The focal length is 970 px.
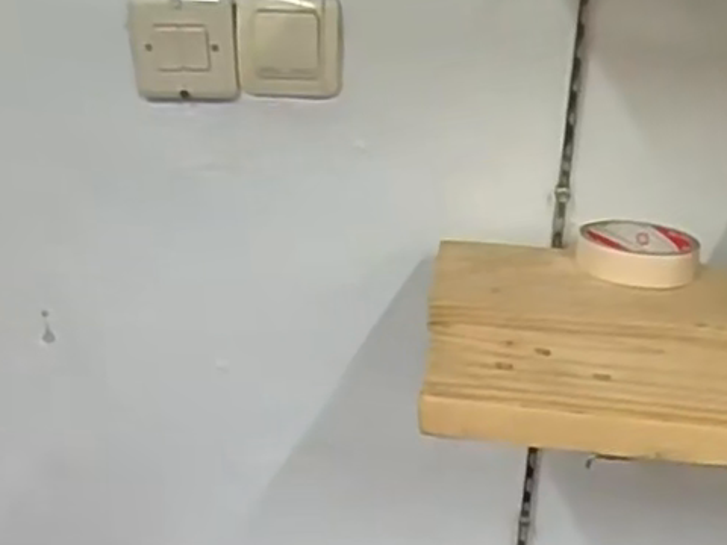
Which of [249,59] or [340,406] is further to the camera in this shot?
[340,406]

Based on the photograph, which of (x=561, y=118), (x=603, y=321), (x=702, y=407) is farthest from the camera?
(x=561, y=118)

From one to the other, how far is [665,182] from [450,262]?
19.0 cm

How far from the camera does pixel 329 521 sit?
900mm

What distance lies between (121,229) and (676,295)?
0.453 m

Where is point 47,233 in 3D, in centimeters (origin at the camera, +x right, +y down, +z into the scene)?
(-27.3, -3.3, 84.5)

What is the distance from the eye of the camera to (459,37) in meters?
0.749

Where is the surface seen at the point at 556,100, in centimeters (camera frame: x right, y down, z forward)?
(14.9, -13.2, 74.2)

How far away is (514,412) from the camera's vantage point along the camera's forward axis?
0.489 m

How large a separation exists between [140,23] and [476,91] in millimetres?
267

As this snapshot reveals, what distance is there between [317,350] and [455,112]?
0.231 m

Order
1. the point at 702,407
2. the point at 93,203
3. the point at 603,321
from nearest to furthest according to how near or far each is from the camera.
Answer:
the point at 702,407 < the point at 603,321 < the point at 93,203

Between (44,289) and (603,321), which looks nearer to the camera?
(603,321)

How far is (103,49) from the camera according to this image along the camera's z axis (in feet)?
2.707

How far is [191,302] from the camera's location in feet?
2.720

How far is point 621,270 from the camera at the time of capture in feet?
2.253

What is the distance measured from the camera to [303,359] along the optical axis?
83.0cm

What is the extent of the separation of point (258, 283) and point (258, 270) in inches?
0.47

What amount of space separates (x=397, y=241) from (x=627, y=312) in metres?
0.229

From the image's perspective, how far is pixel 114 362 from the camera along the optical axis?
86.5 centimetres

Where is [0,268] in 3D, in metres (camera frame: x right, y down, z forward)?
(-0.320, -0.003, 0.863)

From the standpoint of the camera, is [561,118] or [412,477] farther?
[412,477]

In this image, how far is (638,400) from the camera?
500 millimetres
